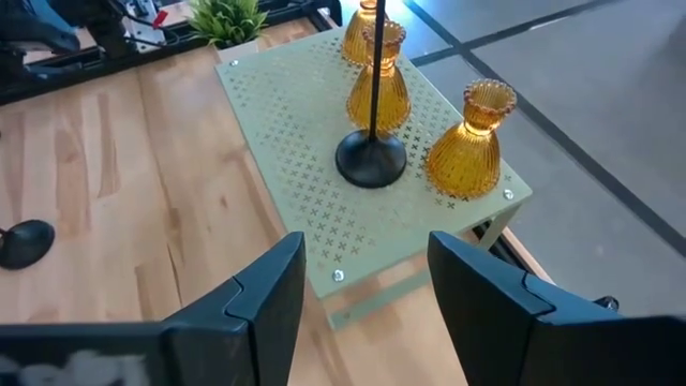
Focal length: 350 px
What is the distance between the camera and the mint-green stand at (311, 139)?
36.1 cm

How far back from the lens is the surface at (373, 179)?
32.0 cm

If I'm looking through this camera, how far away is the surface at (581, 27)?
208.8 cm

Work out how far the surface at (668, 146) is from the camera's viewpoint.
158.8 cm

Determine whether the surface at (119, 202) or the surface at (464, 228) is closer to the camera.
the surface at (464, 228)

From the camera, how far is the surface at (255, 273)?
7.7 cm

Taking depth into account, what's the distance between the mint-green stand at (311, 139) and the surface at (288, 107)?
5.5 cm

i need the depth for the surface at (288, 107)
38.7 cm

